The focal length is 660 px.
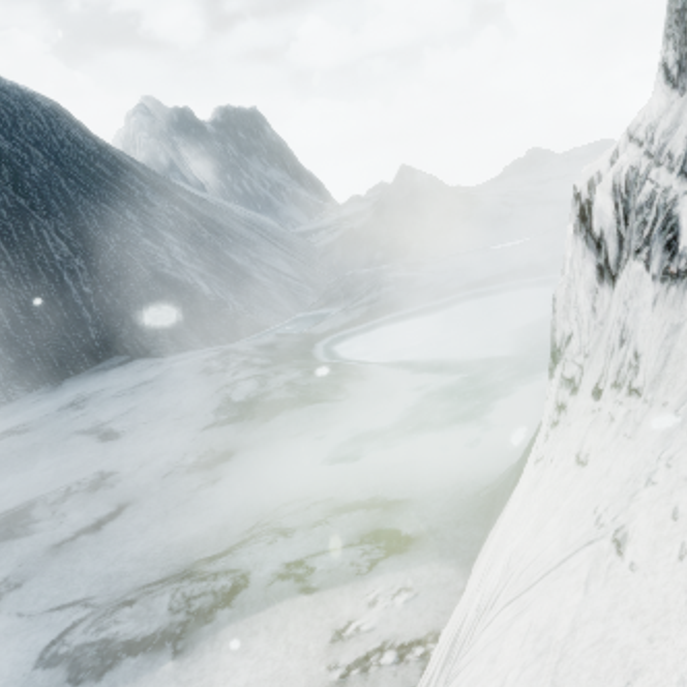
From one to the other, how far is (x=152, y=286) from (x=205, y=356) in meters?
6.34

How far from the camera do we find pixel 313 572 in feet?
16.4

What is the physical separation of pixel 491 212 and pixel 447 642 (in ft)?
84.5

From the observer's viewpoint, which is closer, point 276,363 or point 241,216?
point 276,363

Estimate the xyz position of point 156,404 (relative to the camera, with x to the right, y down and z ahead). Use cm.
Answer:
(-321, 100, 1231)

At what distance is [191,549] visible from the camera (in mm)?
6464

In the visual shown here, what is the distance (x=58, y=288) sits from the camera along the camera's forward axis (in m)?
19.3

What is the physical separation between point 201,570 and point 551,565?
4.10 meters

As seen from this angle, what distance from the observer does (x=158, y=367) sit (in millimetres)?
15647

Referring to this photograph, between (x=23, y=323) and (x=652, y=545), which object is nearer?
(x=652, y=545)

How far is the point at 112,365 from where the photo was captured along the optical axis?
18073 mm

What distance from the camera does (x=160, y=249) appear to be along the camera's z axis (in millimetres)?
21421

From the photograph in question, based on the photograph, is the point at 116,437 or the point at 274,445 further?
the point at 116,437

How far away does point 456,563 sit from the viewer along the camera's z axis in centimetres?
445

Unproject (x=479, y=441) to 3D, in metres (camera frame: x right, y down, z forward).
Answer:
(1.47, 1.02, 7.02)

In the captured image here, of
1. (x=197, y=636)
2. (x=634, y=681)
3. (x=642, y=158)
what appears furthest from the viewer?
(x=197, y=636)

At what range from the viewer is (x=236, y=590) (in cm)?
509

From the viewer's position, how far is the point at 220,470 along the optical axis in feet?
27.9

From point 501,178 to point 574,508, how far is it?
195 feet

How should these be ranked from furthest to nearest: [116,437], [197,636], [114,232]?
[114,232] → [116,437] → [197,636]

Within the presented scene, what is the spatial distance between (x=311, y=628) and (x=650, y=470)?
9.65 ft

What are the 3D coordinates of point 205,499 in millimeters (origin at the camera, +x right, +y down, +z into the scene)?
(-1454, 1675, 7732)

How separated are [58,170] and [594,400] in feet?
72.7
